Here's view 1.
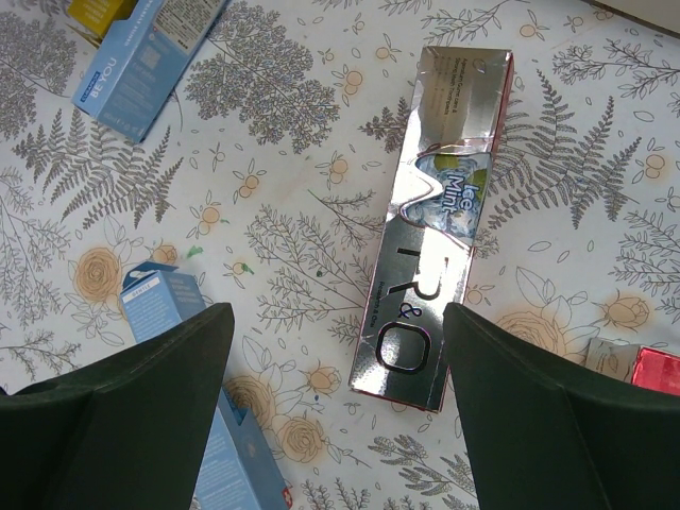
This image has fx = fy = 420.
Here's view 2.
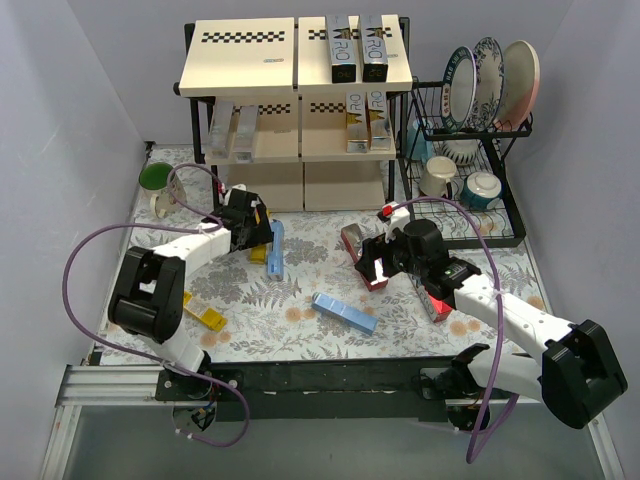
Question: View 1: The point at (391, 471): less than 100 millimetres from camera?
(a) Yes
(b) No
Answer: b

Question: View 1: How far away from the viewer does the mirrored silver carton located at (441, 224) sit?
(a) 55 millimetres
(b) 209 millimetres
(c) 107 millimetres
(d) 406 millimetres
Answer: b

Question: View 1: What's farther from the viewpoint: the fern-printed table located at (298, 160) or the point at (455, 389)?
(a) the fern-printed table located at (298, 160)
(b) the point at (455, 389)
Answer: a

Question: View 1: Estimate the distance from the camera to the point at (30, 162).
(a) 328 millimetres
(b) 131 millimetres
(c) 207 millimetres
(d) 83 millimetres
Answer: a

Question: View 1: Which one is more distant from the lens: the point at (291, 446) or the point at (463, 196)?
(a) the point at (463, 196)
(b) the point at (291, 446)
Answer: b

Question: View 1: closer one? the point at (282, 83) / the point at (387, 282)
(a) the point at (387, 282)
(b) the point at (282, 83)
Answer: a

